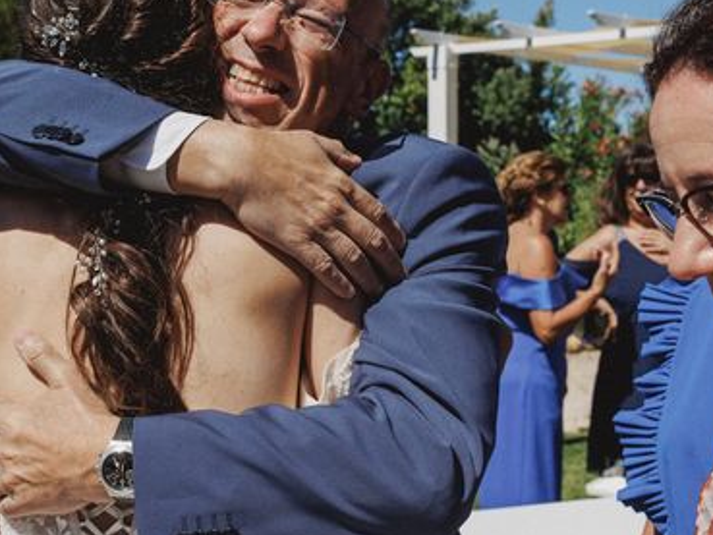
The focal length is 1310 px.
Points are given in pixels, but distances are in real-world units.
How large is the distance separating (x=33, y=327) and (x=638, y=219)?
5443mm

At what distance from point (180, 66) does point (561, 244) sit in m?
19.1

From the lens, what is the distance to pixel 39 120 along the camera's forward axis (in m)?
1.75

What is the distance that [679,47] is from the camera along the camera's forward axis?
62.2 inches

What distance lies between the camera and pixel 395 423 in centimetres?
163

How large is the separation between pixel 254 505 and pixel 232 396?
185 millimetres

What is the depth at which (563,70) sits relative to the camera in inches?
1203

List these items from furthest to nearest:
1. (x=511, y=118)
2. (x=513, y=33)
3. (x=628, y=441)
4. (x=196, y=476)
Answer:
(x=511, y=118), (x=513, y=33), (x=628, y=441), (x=196, y=476)

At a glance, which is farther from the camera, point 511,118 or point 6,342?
point 511,118

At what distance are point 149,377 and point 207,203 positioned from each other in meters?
0.24

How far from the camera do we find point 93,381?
1736 mm

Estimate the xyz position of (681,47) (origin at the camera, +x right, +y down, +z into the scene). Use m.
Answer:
(0.39, -0.27, 1.57)

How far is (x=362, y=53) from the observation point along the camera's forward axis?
2.06m

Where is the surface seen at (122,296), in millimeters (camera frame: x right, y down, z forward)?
(-300, 37, 1691)

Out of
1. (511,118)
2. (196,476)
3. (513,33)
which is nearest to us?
(196,476)

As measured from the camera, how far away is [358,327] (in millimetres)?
1803

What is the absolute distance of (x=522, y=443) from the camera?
282 inches

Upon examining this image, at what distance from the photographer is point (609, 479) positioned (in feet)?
24.6

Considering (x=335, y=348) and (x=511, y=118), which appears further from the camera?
(x=511, y=118)

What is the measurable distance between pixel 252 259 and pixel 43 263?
0.93 ft

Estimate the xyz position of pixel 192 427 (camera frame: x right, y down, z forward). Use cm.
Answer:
(-20, 20, 162)

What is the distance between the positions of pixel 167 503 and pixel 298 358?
286 millimetres
